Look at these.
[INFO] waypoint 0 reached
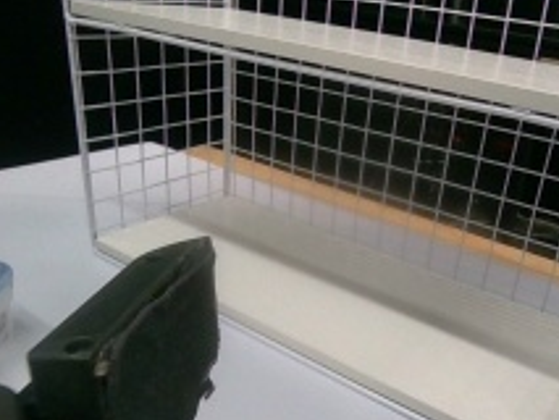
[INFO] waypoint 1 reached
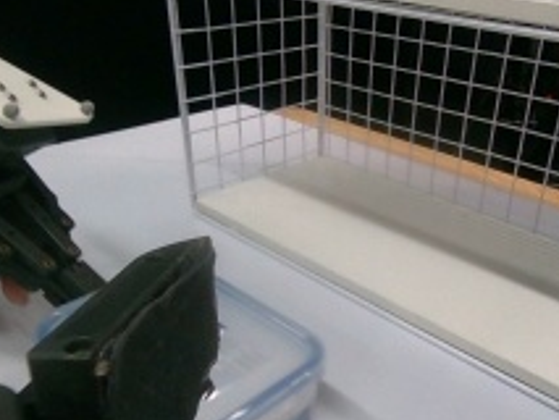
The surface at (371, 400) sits 0.297 metres from the camera.
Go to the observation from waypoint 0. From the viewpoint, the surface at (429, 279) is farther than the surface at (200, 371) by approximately 0.368 metres.
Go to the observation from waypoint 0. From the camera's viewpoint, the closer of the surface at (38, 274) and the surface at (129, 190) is the surface at (38, 274).
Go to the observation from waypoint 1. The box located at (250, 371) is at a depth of 0.251 metres.
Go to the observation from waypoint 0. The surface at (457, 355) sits 0.363 metres from the camera.
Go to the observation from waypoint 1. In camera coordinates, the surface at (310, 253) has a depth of 0.417 metres.
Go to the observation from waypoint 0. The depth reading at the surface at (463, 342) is 0.375 metres.
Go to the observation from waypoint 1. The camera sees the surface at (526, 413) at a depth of 0.281 metres.
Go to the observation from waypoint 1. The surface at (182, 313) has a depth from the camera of 0.085 metres.
